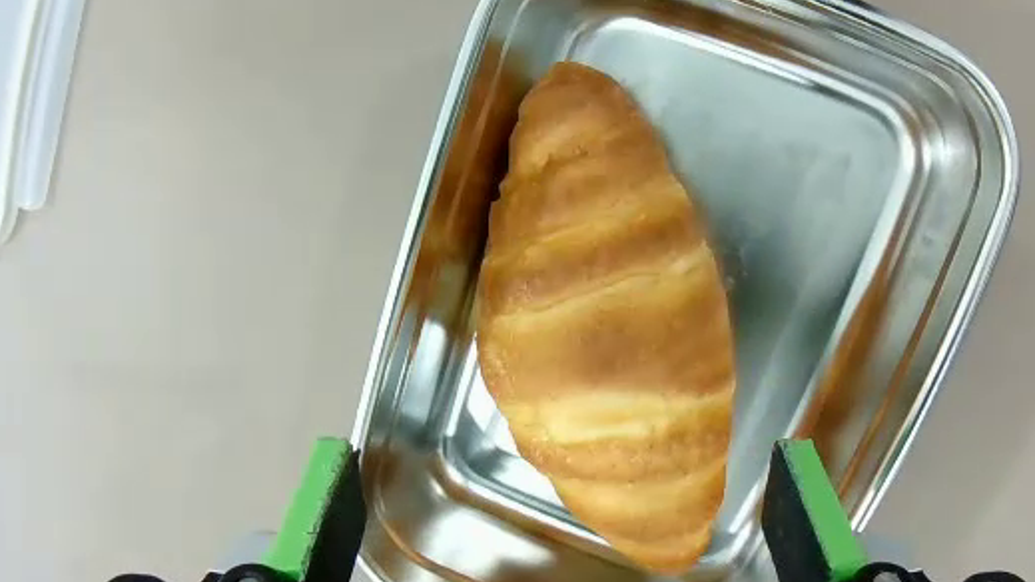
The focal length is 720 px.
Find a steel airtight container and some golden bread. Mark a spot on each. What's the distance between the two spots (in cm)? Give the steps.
Steel airtight container: pixel (924, 134), depth ≈ 18.0 cm
Golden bread: pixel (605, 313), depth ≈ 17.0 cm
Offset across the image ≈ 10.1 cm
Depth offset = 18.0 - 17.0 = 1.0 cm
Straight-line distance = √(offset across the image² + depth offset²) = √(10.1² + 1.0²) = 10.1 cm
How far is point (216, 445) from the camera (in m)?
0.26
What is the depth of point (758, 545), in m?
0.21
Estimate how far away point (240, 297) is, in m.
0.24
